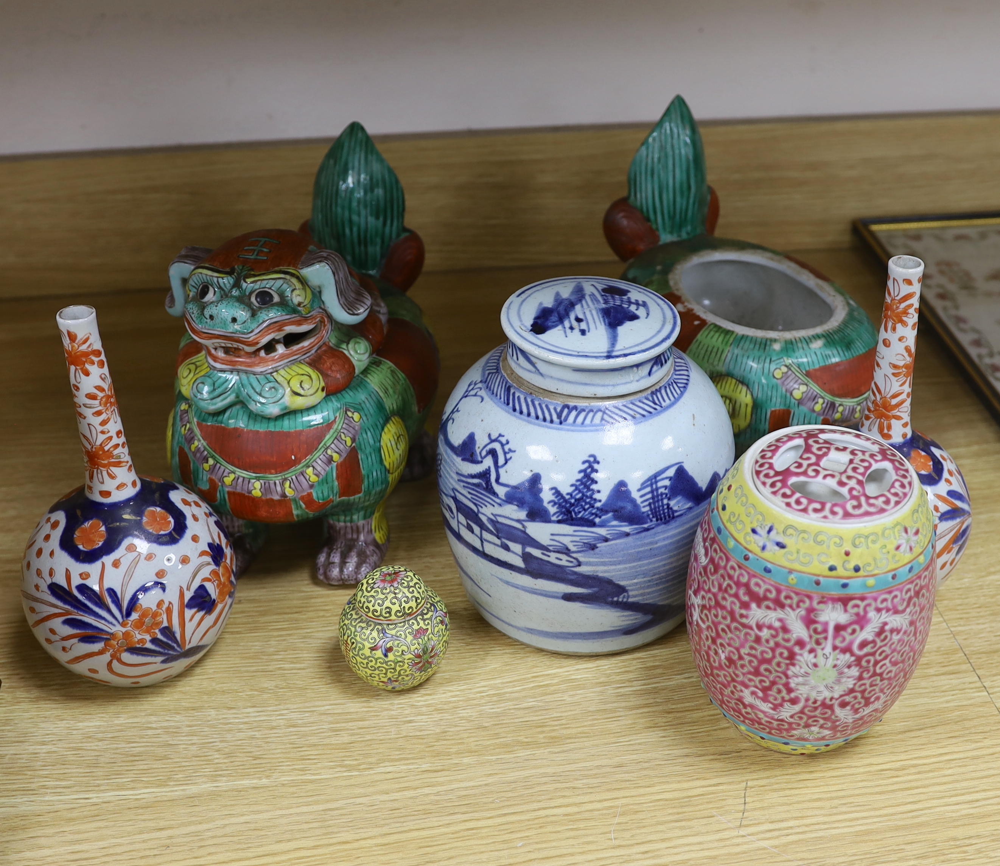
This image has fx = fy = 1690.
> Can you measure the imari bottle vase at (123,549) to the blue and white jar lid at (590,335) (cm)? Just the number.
26.0
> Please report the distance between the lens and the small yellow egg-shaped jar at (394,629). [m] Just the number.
0.877
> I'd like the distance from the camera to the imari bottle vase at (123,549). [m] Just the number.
0.860
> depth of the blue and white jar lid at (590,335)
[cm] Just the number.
85.1
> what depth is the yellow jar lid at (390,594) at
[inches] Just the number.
34.8
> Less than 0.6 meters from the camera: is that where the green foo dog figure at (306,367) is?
no
